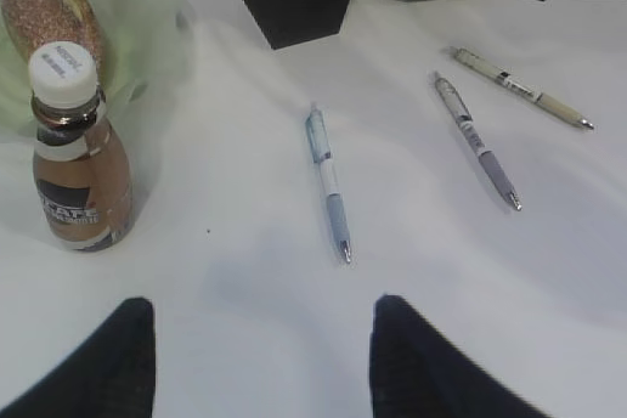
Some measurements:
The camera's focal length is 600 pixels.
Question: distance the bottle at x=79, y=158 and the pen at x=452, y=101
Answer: about 34.7 centimeters

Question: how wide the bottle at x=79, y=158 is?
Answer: about 4.8 centimeters

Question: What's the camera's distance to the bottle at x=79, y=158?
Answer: about 33.3 centimeters

